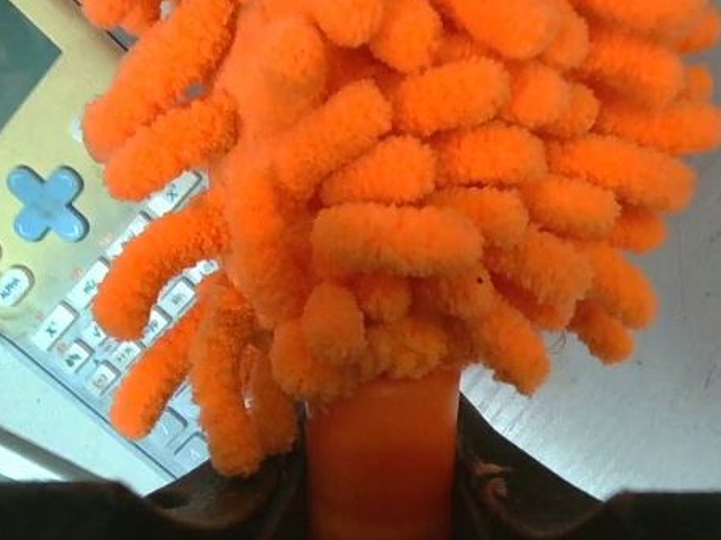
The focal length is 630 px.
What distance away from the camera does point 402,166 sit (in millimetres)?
76

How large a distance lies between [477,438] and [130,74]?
0.074m

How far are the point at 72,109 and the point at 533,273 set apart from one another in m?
0.118

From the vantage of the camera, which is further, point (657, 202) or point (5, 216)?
point (5, 216)

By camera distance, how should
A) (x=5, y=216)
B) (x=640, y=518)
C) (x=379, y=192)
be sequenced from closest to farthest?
(x=640, y=518), (x=379, y=192), (x=5, y=216)

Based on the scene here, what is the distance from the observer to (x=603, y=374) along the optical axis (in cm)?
17.4

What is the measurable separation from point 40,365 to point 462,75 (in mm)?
141

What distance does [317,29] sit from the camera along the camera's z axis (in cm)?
7.4

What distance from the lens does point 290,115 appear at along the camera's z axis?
77 millimetres

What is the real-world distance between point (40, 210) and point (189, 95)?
8.8 centimetres

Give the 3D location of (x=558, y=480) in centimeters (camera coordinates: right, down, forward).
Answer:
(2.7, 2.9, 8.4)

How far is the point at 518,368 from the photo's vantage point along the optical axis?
0.286 feet

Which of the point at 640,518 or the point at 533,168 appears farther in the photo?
the point at 533,168

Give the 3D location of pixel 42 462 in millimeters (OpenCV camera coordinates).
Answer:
(-96, 58, 190)

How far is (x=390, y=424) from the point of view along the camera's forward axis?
3.50 inches

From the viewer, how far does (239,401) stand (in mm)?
86

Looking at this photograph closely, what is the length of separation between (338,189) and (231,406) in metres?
0.032

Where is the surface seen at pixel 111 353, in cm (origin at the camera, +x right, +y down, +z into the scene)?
(-6.4, 2.2, 16.3)

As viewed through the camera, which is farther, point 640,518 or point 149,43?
point 149,43

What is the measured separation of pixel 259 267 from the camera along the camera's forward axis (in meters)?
0.080

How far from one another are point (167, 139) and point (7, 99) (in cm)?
9.3

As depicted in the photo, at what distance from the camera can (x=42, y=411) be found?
18.6cm

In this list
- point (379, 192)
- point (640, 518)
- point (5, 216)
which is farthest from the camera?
point (5, 216)
